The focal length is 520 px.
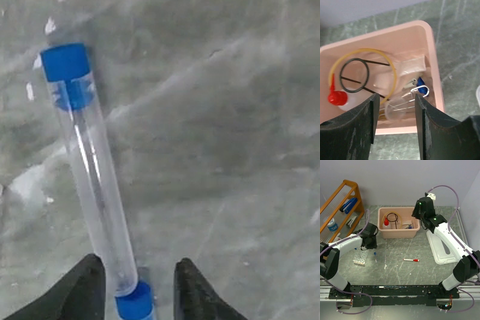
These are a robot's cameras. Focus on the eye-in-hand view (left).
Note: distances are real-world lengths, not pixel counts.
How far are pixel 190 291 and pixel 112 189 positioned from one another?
0.212 feet

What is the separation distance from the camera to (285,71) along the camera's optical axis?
165 millimetres

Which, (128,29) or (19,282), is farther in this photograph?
(19,282)

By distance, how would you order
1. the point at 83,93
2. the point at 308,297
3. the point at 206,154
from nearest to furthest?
the point at 83,93
the point at 206,154
the point at 308,297

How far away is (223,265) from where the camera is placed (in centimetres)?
18.6

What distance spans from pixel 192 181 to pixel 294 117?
0.127 ft

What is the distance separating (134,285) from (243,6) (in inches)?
3.87

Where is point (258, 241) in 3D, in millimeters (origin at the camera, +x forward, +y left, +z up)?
(185, -35, -29)

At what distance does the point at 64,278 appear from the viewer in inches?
4.62

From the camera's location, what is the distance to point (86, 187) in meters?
0.166

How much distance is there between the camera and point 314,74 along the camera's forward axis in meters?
0.167

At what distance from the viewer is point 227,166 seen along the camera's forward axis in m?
0.173

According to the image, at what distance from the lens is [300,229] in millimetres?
186

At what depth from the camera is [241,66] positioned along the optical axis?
16.3 centimetres

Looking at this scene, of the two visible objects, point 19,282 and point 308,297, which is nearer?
point 19,282

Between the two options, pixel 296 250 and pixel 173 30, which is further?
pixel 296 250

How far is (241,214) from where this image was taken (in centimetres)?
18.0

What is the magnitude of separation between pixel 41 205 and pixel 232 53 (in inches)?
3.03

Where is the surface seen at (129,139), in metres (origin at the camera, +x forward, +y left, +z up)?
(0.165, 0.010, 0.006)

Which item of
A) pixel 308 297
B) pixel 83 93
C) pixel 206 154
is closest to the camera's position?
pixel 83 93

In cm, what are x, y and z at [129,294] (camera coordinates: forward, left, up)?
(17.9, 1.1, -4.7)

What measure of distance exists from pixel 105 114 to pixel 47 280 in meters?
0.062

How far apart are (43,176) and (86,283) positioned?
57 mm
